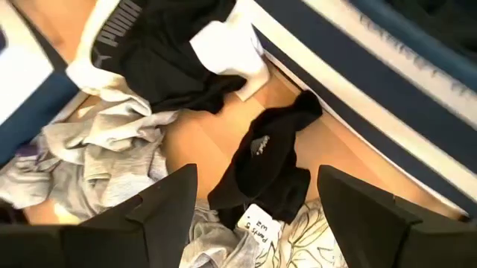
- How much length does the paper tag located at column 257, row 222 have? Use a full sentence.
- Lengthwise, the paper tag located at column 257, row 222 comes in at around 50 millimeters.
- In the real world, how wide is the paper tag located at column 257, row 222? Use a full sentence.
- From the image, the width of the paper tag located at column 257, row 222 is estimated at 34 millimeters.
